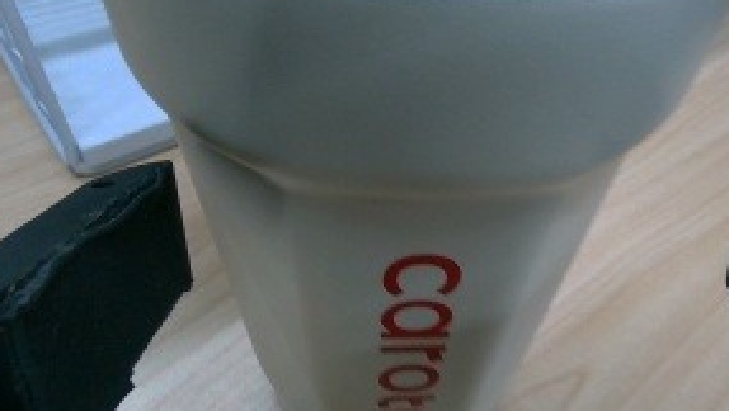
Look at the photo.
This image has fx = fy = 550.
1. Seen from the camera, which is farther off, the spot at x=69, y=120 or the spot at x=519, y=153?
That would be the spot at x=69, y=120.
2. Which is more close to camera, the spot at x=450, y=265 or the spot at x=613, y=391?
Pretty sure it's the spot at x=450, y=265.
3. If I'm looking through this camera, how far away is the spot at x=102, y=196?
Looks like 7.5 cm.
